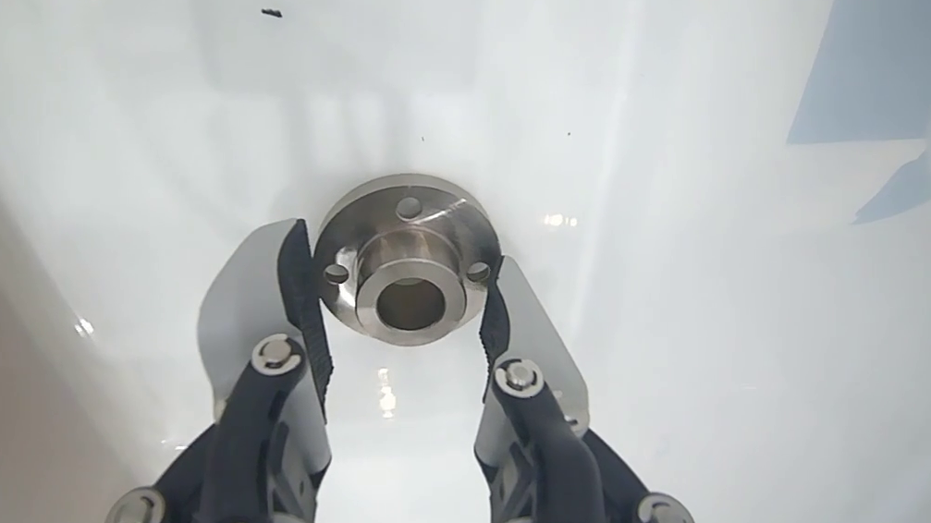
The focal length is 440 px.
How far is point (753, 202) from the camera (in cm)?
13.4
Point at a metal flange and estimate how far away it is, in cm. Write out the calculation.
Position in the image: (406, 256)
Endpoints: (377, 340), (432, 178)
Apparent span = √((432 - 377)² + (340 - 178)²) = 171 px
Actual span ≈ 4.9 cm
Distance from the camera = focal length · actual span / apparent span = 440 · 4.9 / 171 = 12.6 cm
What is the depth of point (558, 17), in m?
0.10
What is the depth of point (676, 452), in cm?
20.9
